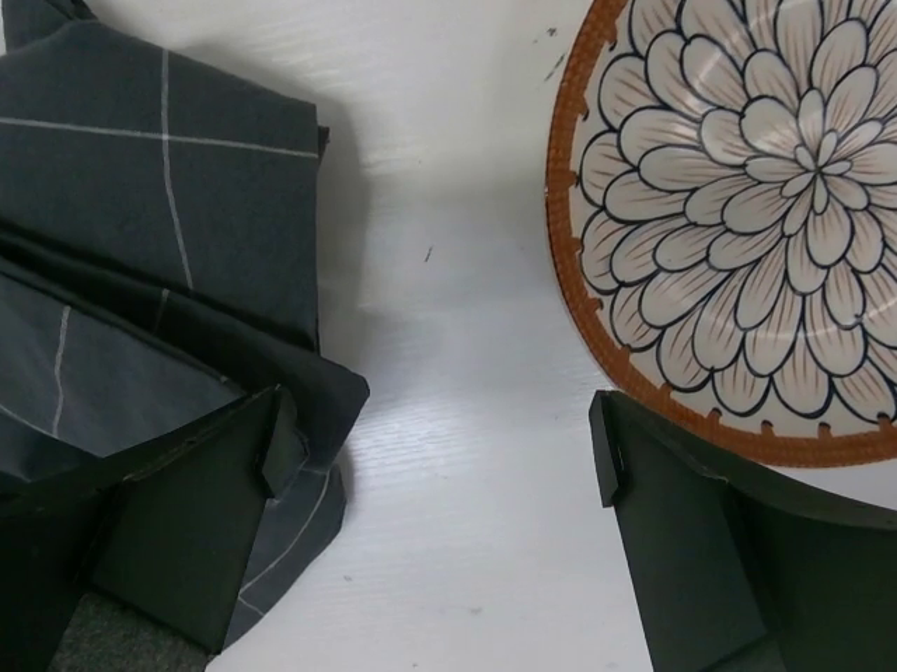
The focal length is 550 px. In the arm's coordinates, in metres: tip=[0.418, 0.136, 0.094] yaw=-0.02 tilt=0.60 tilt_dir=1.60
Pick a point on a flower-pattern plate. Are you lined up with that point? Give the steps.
Flower-pattern plate: pixel (743, 209)
Going straight down, the gripper lands at: (453, 330)
Error right in the image ≈ 0.109 m
Error up in the image ≈ 0.048 m
Image right, in the arm's axes = (cos(yaw), sin(yaw)) = (cos(-0.02), sin(-0.02)) = (1.000, -0.020)
Image up, in the arm's axes = (-sin(yaw), cos(yaw)) = (0.020, 1.000)
Move = error right × image right + error up × image up = 0.109 × (1.000, -0.020) + 0.048 × (0.020, 1.000) = (0.110, 0.046) m
New position = tip + move = (0.418, 0.136) + (0.110, 0.046) = (0.528, 0.182) m
Distance to move = √(0.110² + 0.046²) = 0.119 m
Lined up (within 0.02 m)? 0.119 ≥ 0.02, so no
